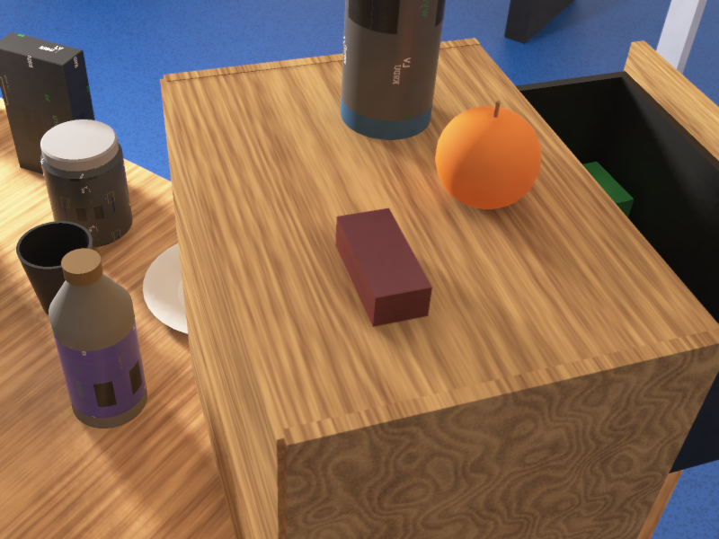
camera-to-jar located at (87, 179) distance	90.5 cm
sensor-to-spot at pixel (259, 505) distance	52.5 cm
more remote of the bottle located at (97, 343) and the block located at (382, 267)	the bottle
